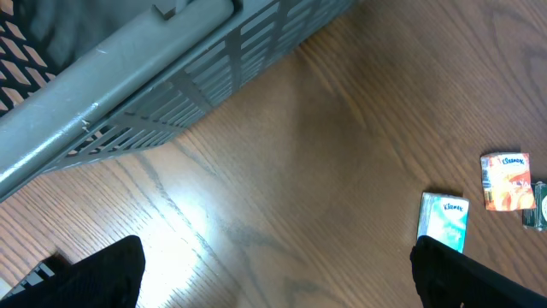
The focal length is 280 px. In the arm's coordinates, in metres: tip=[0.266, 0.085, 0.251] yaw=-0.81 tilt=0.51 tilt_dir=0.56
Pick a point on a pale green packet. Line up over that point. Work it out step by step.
Pale green packet: at (445, 209)
Where the gripper would land: (251, 189)
Gap right in the picture ≈ 0.241 m
Gap up in the picture ≈ -0.021 m
Picture right, in the arm's axes = (cos(yaw), sin(yaw)) = (cos(-0.81), sin(-0.81)) = (0.689, -0.724)
Picture up, in the arm's axes = (-sin(yaw), cos(yaw)) = (0.724, 0.689)
Move = gap right × picture right + gap up × picture up = 0.241 × (0.689, -0.724) + (-0.021) × (0.724, 0.689) = (0.151, -0.189) m
Goal = tip + move = (0.266, 0.085) + (0.151, -0.189) = (0.417, -0.104) m
Length of the move = √(0.151² + (-0.189)²) = 0.242 m
Lined up to begin with (within 0.02 m)? 0.242 ≥ 0.02, so no
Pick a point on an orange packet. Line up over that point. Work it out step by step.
Orange packet: at (506, 166)
Where the gripper would land: (251, 189)
Gap right in the picture ≈ 0.326 m
Gap up in the picture ≈ 0.033 m
Picture right, in the arm's axes = (cos(yaw), sin(yaw)) = (cos(-0.81), sin(-0.81)) = (0.689, -0.724)
Picture up, in the arm's axes = (-sin(yaw), cos(yaw)) = (0.724, 0.689)
Move = gap right × picture right + gap up × picture up = 0.326 × (0.689, -0.724) + 0.033 × (0.724, 0.689) = (0.249, -0.213) m
Goal = tip + move = (0.266, 0.085) + (0.249, -0.213) = (0.515, -0.128) m
Length of the move = √(0.249² + (-0.213)²) = 0.328 m
Lined up to begin with (within 0.02 m)? 0.328 ≥ 0.02, so no
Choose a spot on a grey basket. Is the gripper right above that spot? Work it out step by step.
Grey basket: at (164, 63)
Where the gripper would land: (251, 189)
Gap right in the picture ≈ -0.043 m
Gap up in the picture ≈ 0.072 m
Picture right, in the arm's axes = (cos(yaw), sin(yaw)) = (cos(-0.81), sin(-0.81)) = (0.689, -0.724)
Picture up, in the arm's axes = (-sin(yaw), cos(yaw)) = (0.724, 0.689)
Move = gap right × picture right + gap up × picture up = -0.043 × (0.689, -0.724) + 0.072 × (0.724, 0.689) = (0.023, 0.081) m
Goal = tip + move = (0.266, 0.085) + (0.023, 0.081) = (0.289, 0.166) m
Length of the move = √(0.023² + 0.081²) = 0.084 m
Lined up (within 0.02 m)? 0.084 ≥ 0.02, so no
